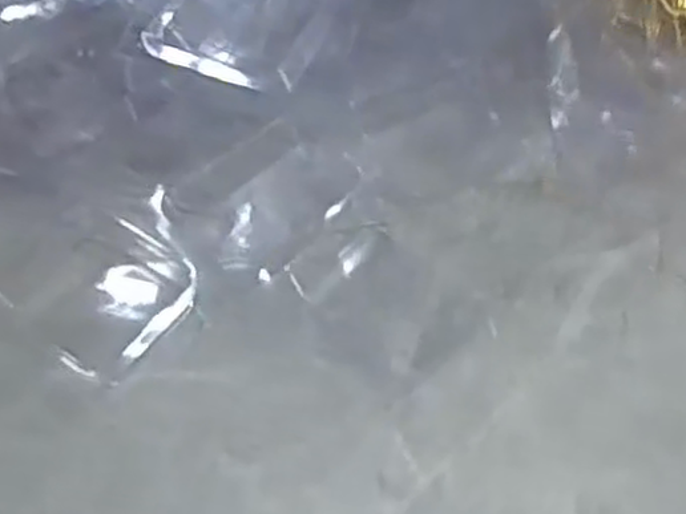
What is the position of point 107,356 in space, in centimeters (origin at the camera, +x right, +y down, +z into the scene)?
(-10.0, 4.2, 41.3)

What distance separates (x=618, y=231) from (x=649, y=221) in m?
0.015

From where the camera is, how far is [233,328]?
1.341 ft

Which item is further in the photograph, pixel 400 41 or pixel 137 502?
pixel 400 41

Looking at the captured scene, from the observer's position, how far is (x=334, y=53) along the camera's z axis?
1.589 feet

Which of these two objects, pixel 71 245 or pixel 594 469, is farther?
pixel 71 245

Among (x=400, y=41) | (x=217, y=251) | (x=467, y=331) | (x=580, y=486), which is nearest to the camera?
(x=580, y=486)

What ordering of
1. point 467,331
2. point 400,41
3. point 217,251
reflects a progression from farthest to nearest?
point 400,41
point 217,251
point 467,331

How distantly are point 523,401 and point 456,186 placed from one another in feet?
0.381

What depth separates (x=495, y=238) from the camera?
41.7 cm

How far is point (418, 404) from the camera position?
1.225 feet

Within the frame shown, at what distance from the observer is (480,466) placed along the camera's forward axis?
1.167 feet

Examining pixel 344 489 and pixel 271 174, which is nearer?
pixel 344 489

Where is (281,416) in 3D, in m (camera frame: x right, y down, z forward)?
(-0.024, 0.064, 0.379)

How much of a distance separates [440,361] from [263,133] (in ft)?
0.503

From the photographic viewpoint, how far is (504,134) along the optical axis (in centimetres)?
44.9

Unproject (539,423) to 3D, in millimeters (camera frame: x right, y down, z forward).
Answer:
(77, 65, 362)

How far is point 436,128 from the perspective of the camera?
18.08 inches

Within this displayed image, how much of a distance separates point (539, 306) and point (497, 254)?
0.107 feet

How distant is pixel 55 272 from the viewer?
17.34 inches

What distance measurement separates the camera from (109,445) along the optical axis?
0.387 metres

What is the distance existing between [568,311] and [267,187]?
0.156 m

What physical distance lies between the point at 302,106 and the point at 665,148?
0.179 meters
